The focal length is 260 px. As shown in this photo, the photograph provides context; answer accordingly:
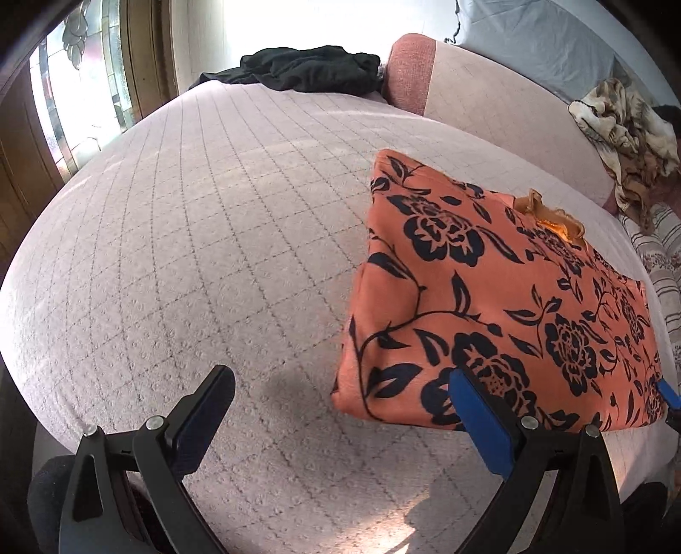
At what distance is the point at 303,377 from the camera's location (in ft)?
0.446

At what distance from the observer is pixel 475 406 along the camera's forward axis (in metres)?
0.081

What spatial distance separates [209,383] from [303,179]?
0.212 metres

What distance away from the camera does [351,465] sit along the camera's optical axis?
11.3 cm

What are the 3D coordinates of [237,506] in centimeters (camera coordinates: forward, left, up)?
(9.4, 5.4, -11.2)

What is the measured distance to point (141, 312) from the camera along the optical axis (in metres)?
0.138

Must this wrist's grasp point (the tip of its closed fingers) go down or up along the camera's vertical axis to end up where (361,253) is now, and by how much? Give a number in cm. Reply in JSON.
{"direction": "up", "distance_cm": 6.3}

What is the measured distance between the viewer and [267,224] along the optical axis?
0.197 meters

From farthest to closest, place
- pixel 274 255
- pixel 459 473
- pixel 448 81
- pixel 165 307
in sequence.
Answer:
pixel 448 81
pixel 274 255
pixel 165 307
pixel 459 473

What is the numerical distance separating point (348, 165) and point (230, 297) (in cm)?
19.8

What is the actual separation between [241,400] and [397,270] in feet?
0.366

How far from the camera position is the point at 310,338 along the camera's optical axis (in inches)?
5.87

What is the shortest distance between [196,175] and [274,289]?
182 mm

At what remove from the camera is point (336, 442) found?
0.391ft

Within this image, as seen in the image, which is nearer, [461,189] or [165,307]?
[165,307]

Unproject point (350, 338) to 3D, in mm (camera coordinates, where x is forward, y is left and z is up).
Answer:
(124, -5, -22)

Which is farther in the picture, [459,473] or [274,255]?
[274,255]

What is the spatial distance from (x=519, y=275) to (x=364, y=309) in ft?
0.441

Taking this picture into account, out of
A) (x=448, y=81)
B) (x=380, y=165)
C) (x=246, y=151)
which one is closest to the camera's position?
(x=380, y=165)

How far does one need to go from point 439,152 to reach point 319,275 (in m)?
0.301

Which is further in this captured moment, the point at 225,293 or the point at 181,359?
the point at 225,293

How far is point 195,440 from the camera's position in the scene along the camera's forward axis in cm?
6.8

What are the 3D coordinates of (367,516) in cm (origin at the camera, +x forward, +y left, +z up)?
(9.9, -1.4, -11.7)

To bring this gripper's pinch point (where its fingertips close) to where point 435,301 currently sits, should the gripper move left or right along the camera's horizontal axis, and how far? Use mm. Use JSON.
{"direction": "right", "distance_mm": 55}

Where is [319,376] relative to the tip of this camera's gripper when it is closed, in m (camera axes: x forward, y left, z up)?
(0.007, 0.011, -0.011)

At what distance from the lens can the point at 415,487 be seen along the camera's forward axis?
0.108 m

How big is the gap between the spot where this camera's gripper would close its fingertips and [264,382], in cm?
4.3
